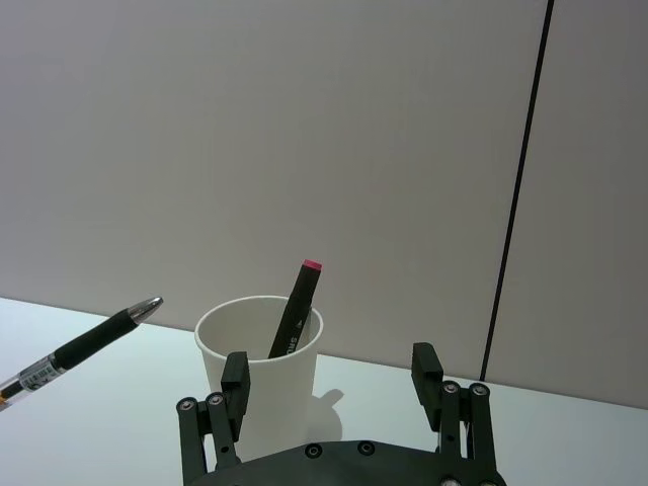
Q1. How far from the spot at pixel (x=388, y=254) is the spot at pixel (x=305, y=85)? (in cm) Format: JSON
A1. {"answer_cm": 16.9}

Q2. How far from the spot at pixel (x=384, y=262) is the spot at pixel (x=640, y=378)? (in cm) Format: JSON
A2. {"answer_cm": 24.5}

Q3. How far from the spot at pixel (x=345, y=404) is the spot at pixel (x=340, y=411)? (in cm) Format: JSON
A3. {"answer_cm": 0.9}

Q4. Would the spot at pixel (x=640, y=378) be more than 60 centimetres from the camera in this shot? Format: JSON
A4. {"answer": false}

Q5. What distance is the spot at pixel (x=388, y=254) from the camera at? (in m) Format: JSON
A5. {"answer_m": 0.376}

